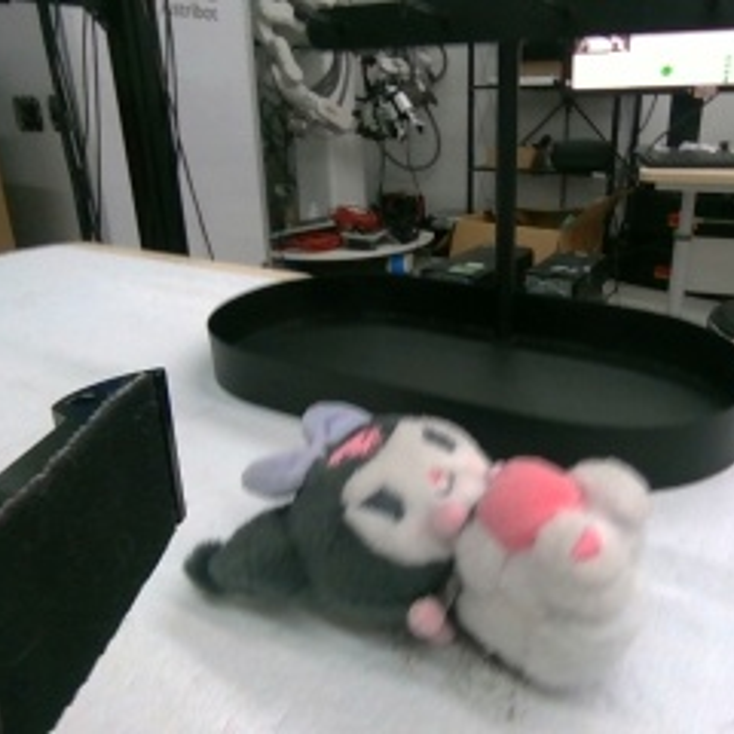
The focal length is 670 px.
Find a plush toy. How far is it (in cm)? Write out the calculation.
Position in the image: (548, 536)
Endpoints: (552, 466), (552, 686)
Size in the image = 686 - 466 = 220 px
True size ≈ 5.6 cm
Distance from the camera = focal length * true size / size in the image = 670 * 5.6 / 220 = 17.1 cm
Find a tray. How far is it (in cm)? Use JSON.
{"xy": [573, 380], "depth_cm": 36.2}
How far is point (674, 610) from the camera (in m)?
0.204
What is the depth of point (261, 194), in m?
2.542
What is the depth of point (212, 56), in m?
2.252
